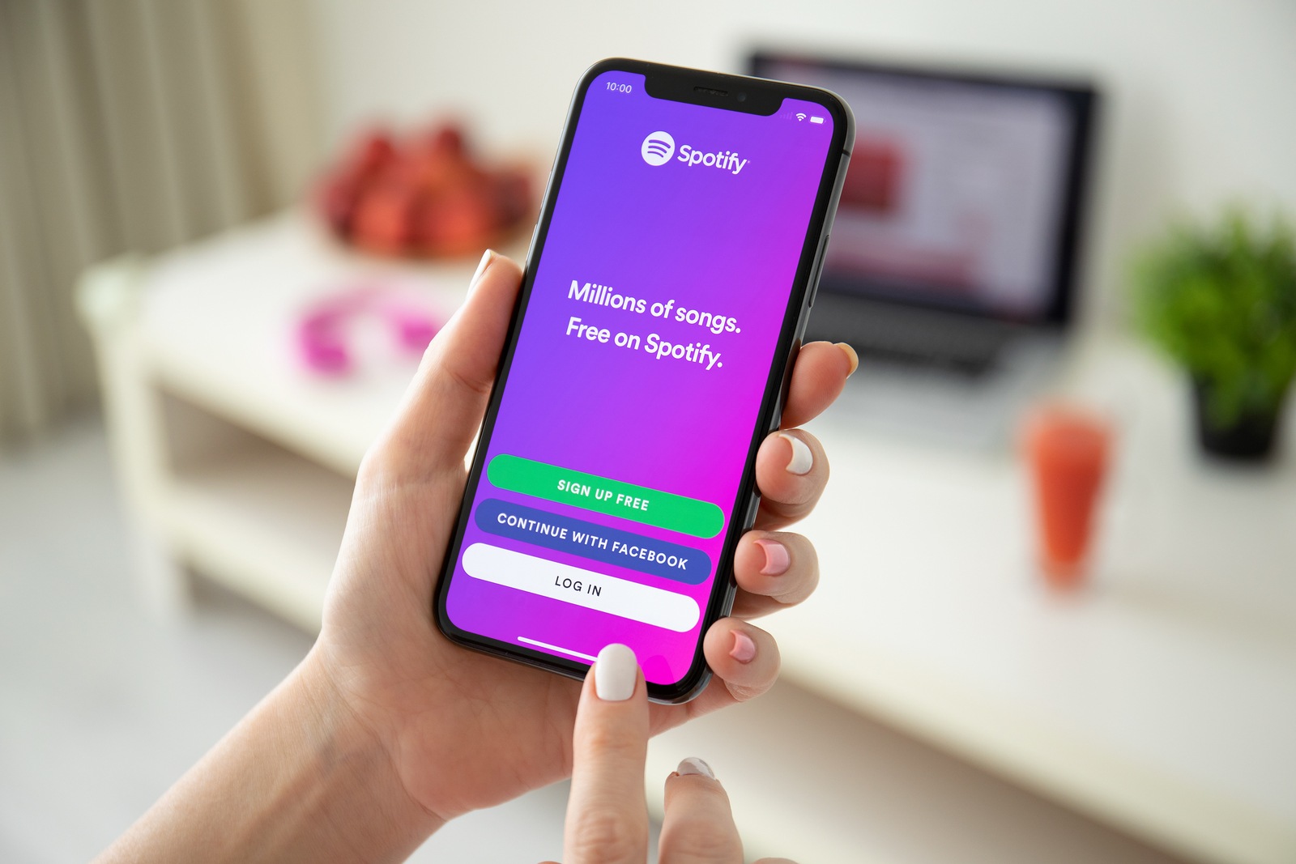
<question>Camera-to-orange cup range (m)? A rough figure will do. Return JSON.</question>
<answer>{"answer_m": 1.2}</answer>
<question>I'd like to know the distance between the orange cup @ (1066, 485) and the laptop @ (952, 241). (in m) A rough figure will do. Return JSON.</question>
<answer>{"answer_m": 0.4}</answer>
